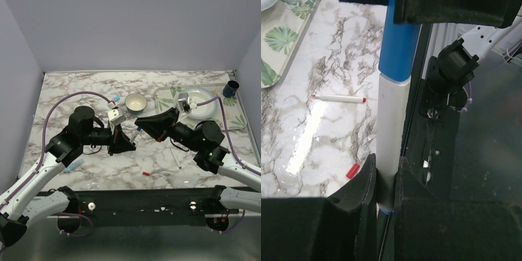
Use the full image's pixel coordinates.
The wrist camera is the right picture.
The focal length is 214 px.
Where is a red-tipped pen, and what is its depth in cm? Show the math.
Pixel: (338, 98)
Endpoints: (311, 96), (366, 100)
Size in pixels = sqrt((366 - 311)^2 + (100 - 96)^2) = 55 px
Real size: about 11.4 cm
Depth = focal length * real size / size in pixels = 214 * 11.4 / 55 = 44.4 cm
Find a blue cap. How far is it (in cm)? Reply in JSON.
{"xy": [397, 44], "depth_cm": 7.5}
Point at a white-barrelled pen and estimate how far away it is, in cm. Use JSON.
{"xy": [393, 120], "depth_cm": 9.3}
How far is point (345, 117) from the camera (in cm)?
44.9
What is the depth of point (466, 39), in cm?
42.7
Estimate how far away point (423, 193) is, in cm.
8.2
